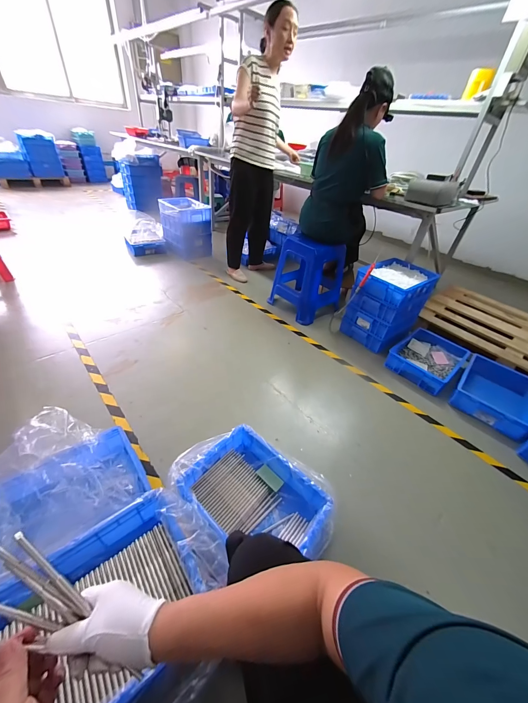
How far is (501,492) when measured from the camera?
1041mm

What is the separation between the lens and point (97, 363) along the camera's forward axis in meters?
1.332

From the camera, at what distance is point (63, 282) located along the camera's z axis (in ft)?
7.083

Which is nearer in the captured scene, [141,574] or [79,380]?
[141,574]

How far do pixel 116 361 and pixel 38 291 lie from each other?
1283 mm

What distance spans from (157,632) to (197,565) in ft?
1.173

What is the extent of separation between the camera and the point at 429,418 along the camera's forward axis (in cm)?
119.8

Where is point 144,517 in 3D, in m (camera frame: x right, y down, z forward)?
(-0.330, 0.458, 0.753)

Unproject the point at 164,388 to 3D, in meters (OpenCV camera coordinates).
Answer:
(-0.471, 0.175, 1.275)

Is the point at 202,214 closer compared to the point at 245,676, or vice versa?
the point at 245,676

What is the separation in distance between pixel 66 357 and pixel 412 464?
168.1 cm

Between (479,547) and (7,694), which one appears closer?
(7,694)

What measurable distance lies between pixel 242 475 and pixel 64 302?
199.3 cm

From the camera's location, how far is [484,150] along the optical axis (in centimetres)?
189.8

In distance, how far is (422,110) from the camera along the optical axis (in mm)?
1795

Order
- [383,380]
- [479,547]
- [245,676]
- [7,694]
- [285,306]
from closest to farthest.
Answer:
[7,694]
[245,676]
[479,547]
[383,380]
[285,306]

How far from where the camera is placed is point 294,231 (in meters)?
2.334

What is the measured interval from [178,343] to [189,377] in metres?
0.237

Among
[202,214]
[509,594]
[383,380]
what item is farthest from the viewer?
[202,214]

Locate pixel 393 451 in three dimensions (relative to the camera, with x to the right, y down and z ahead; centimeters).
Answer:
(58.1, 44.8, 121.3)

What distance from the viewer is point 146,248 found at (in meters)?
2.303

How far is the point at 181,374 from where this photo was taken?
4.524 ft

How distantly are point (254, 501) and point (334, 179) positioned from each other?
1629 millimetres
